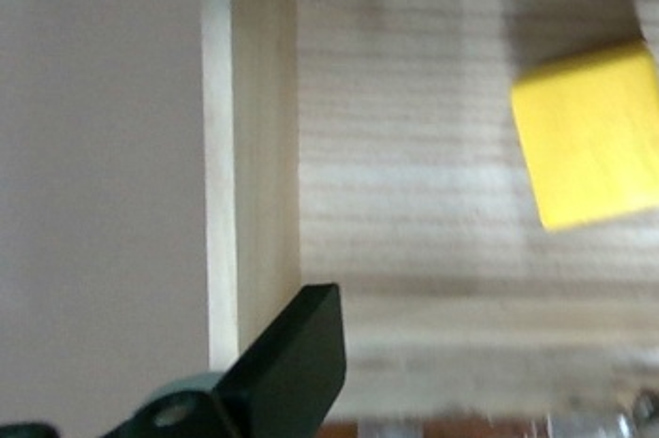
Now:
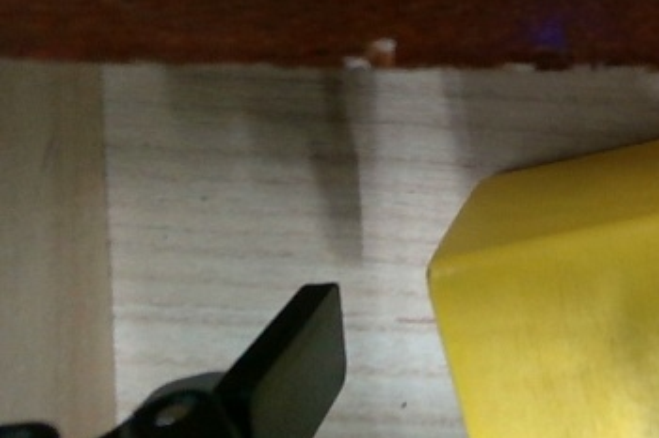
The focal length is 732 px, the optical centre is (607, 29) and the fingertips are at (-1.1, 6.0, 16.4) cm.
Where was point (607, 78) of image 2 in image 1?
[599, 4]
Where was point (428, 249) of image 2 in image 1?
[492, 111]
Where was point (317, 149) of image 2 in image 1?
[426, 51]
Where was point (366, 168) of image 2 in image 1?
[455, 63]
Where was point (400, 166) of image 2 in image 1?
[476, 62]
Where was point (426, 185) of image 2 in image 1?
[493, 73]
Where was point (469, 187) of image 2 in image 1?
[519, 73]
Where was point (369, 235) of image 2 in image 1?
[458, 105]
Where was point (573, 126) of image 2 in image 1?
[581, 34]
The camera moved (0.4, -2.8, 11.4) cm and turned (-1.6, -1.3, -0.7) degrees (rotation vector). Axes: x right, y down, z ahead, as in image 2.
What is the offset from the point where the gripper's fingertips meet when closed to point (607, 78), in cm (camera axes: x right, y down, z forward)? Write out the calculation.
Same point in image 1: (599, 4)
Lens distortion: small
Corrected for the turn = (599, 4) rotated by (1.6, 1.3, 0.7) degrees = (616, -16)
Shift in y = -16 - 78 = -94 px
Pixels from centre = -16 - 29 = -45 px
Depth = (focal length · move down - pixels from centre · move ahead) / shift = (732 · (-2.8) - (-45) · 11.4) / (-94) = (-2049.6 - (-513)) / (-94) = -1536.6 / (-94) = 16.3 cm
Right of the camera = (x - centre x) · depth / focal length = (607 - 607) · 16.3 / 732 = 0.0 cm
Down from the camera = (y - centre y) · depth / focal length = (78 - 29) · 16.3 / 732 = 1.1 cm
From the fingertips = (right, down, depth) - fingertips = (0.0, 1.1, 16.3) - (-1.1, 6.0, 16.4) = (1.1, -4.9, -0.1) cm
Would closing now pinch that exact spot? no
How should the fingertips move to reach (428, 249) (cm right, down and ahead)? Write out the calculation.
Same point in image 1: (492, 111)
Lens distortion: small
Corrected for the turn = (492, 111) rotated by (1.6, 1.3, 0.7) degrees = (508, 89)
Shift in y = 89 - 249 = -160 px
Pixels from centre = 89 - 29 = 60 px
Depth = (focal length · move down - pixels from centre · move ahead) / shift = (732 · (-2.8) - 60 · 11.4) / (-160) = (-2049.6 - 684) / (-160) = -2733.6 / (-160) = 17.1 cm
Right of the camera = (x - centre x) · depth / focal length = (428 - 607) · 17.1 / 732 = -4.2 cm
Down from the camera = (y - centre y) · depth / focal length = (249 - 29) · 17.1 / 732 = 5.1 cm
From the fingertips = (right, down, depth) - fingertips = (-4.2, 5.1, 17.1) - (-1.1, 6.0, 16.4) = (-3.1, -0.9, 0.7) cm
Would closing now pinch that exact spot? maybe
